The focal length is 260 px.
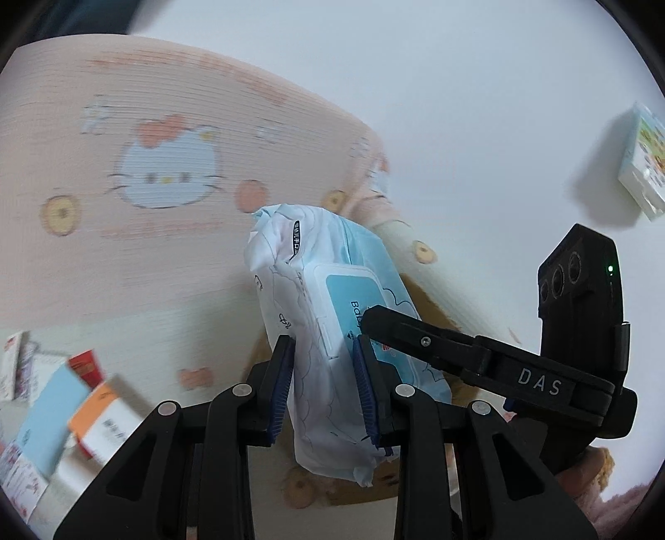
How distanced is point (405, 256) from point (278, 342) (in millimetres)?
428

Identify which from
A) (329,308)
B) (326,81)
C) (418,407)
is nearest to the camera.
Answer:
(418,407)

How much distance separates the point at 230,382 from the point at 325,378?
0.294 meters

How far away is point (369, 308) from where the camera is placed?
0.132 m

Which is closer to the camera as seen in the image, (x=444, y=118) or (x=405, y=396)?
(x=405, y=396)

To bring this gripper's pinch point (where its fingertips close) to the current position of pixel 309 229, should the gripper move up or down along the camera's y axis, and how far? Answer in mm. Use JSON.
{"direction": "up", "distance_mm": 62}

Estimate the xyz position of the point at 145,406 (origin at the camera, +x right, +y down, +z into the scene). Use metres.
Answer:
(-0.242, 0.171, 0.242)

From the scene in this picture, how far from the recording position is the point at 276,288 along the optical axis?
13.0 centimetres

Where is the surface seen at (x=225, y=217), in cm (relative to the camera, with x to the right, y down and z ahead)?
(-18.1, -10.6, 41.8)

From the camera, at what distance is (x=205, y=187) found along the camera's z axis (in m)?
0.366

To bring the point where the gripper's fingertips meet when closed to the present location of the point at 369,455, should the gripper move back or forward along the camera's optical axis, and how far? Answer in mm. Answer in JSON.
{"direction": "back", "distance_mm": 32}

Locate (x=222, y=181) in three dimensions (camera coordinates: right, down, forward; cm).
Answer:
(-17.7, -16.1, 38.2)

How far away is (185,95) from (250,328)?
406 mm

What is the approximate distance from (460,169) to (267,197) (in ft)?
1.432

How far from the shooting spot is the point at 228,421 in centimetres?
6.1

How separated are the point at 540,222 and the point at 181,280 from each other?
713 mm

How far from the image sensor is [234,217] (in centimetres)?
43.1

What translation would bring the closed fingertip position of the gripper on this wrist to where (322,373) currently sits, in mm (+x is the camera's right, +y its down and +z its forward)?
(-2, 10, -16)

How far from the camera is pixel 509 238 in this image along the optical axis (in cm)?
44.4

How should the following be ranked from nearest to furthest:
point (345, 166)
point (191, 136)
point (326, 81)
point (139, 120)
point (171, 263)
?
point (139, 120)
point (191, 136)
point (171, 263)
point (326, 81)
point (345, 166)

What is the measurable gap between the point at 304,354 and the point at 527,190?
22.26 inches

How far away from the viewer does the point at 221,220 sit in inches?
16.32

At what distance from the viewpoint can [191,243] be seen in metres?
0.388

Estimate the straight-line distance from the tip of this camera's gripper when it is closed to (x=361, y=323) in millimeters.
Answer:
21

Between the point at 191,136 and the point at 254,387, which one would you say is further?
the point at 191,136

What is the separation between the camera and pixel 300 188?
0.508 m

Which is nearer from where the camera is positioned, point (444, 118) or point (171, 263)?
point (171, 263)
